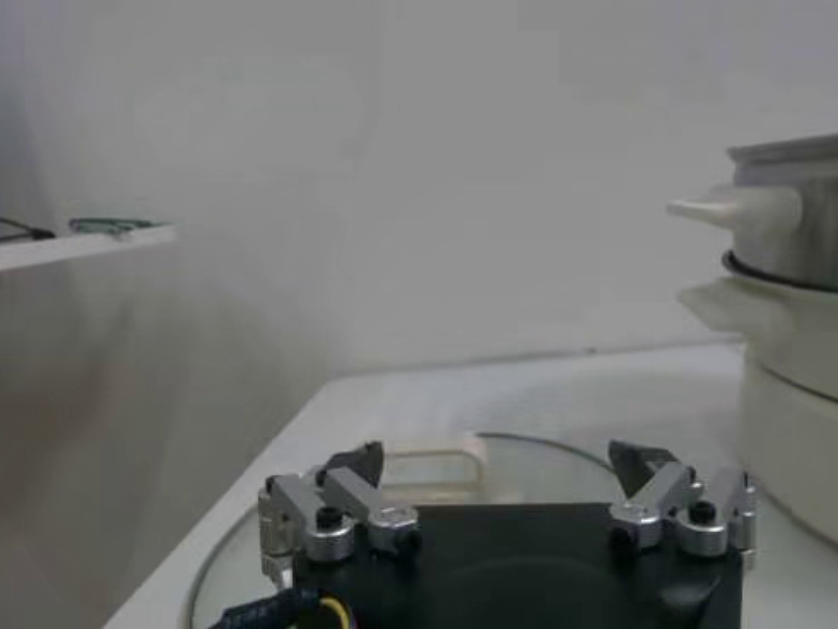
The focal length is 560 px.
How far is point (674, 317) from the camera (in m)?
0.665
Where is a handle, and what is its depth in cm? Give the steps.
Location: (739, 209)
Edges: (667, 207), (801, 211)
Span in the image = sqrt((801 - 667)^2 + (211 - 207)^2) = 134 px
Physical span: about 7.3 cm
Depth = focal length * physical span / span in the image = 560 * 7.3 / 134 = 30.5 cm
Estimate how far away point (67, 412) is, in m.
0.759
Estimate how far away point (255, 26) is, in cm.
61.8
